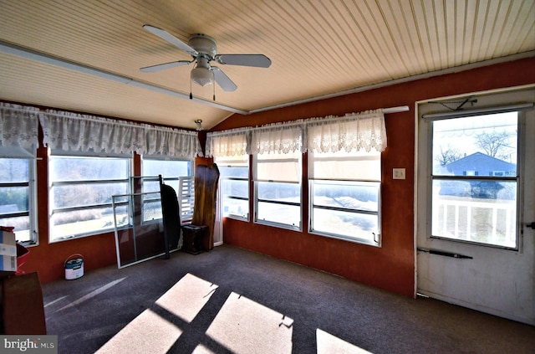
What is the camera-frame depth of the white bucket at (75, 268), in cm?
316.8
